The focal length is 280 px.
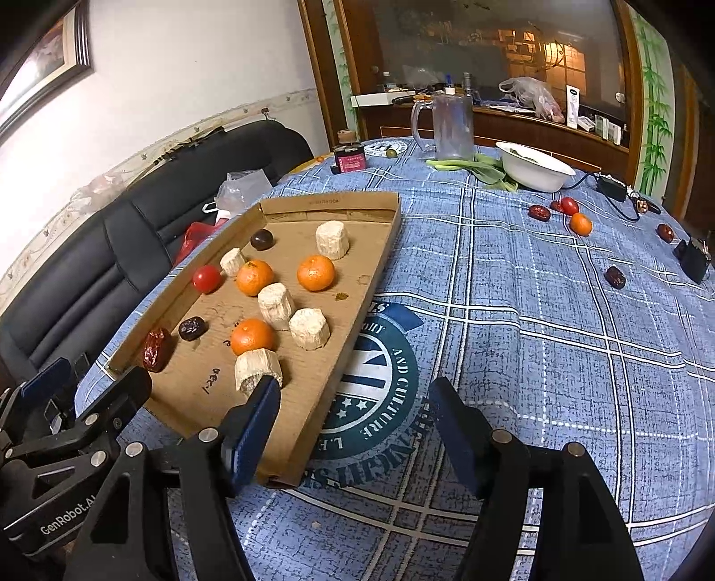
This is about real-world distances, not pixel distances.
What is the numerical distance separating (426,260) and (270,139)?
1.228 metres

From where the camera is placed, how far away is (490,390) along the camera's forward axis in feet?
0.506

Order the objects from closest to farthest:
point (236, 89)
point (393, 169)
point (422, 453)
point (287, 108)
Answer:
1. point (422, 453)
2. point (393, 169)
3. point (236, 89)
4. point (287, 108)

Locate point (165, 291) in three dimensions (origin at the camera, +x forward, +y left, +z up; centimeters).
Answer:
(23.8, 19.5, 1.8)

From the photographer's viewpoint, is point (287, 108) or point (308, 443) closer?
point (308, 443)

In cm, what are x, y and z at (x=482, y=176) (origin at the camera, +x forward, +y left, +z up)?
(39.5, -22.2, 22.8)

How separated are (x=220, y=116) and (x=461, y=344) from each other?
1.501 m

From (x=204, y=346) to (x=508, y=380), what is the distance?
0.800 ft

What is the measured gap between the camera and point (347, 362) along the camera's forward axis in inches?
7.56

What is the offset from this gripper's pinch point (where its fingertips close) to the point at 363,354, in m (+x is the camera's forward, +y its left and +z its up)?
(0.064, -0.007, 0.004)

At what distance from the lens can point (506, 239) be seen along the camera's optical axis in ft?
0.870

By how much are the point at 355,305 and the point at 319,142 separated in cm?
165.3

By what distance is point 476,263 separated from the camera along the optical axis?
0.803 feet

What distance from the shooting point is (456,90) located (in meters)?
0.780

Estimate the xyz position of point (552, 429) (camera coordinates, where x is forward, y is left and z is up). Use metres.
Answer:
(0.126, -0.125, -0.076)

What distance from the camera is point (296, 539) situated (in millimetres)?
109

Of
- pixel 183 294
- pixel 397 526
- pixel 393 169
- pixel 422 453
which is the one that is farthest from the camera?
pixel 393 169

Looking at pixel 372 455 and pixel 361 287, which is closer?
pixel 372 455

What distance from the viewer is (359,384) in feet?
0.581

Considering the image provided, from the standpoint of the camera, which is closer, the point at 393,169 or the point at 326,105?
the point at 393,169

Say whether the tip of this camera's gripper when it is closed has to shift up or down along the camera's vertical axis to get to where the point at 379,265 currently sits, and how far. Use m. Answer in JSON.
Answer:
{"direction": "up", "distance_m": 0.070}

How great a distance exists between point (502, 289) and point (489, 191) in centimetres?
22.7

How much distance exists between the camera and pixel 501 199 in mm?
325

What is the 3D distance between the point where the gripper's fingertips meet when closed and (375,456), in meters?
0.052

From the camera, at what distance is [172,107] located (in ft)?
2.656

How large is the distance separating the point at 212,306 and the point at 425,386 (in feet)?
0.713

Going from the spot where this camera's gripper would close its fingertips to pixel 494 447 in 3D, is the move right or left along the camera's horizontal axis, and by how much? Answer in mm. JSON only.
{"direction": "right", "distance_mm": 41}
